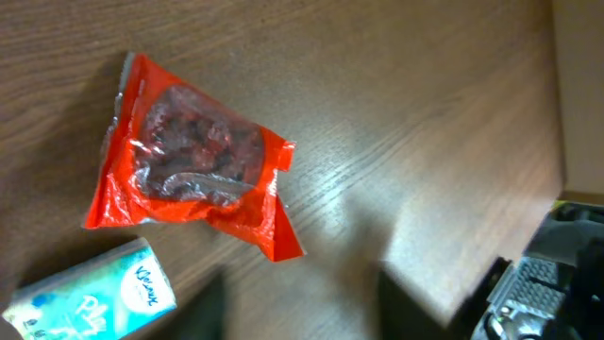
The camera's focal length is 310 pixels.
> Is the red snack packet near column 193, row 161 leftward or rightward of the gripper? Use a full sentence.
Relative to the gripper, the red snack packet near column 193, row 161 is on the left.
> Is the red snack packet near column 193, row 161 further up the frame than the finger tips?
Yes.
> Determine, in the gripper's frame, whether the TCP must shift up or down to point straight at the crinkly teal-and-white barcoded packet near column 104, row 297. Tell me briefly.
Move down.
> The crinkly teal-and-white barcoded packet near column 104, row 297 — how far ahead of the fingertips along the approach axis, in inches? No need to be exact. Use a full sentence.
In the pointing direction, the distance still to close between the jaws and the crinkly teal-and-white barcoded packet near column 104, row 297 is 2 inches.
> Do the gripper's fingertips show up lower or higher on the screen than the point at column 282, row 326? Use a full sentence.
The gripper's fingertips are higher in the photo.
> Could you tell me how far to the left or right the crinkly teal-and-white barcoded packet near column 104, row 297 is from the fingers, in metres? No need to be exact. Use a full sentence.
Measured left/right from the fingertips, the crinkly teal-and-white barcoded packet near column 104, row 297 sits 0.12 metres left.
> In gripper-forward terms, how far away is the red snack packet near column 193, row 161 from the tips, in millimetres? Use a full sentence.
In the pointing direction, the distance still to close between the jaws and the red snack packet near column 193, row 161 is 109 millimetres.
